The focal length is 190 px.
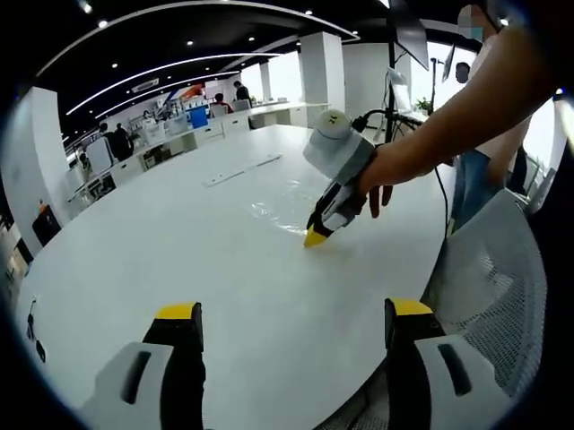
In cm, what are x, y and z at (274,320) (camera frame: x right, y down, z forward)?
(-2.3, 13.0, 21.7)

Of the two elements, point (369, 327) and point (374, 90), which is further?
point (374, 90)

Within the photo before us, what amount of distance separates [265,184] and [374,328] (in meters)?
0.429

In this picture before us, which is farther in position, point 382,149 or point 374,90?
point 374,90

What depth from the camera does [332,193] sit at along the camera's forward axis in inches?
11.58

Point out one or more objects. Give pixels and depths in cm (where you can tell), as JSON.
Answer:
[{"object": "large white desk", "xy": [161, 233], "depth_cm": 37.4}, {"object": "mesh chair", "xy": [493, 296]}]

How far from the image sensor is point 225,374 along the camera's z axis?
0.507 ft

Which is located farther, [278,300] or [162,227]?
[162,227]

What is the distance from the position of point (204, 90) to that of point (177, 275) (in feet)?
22.764

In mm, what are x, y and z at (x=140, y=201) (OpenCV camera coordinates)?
(-559, -61, 532)

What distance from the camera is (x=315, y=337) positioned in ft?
0.636

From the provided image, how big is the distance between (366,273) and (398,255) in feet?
0.232

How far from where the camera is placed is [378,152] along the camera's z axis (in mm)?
203

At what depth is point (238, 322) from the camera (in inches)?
8.45

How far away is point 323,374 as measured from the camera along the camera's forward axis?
0.155 m

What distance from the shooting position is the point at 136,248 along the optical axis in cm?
33.4

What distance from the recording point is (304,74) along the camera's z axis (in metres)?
3.764

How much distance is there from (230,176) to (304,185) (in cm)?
25.7
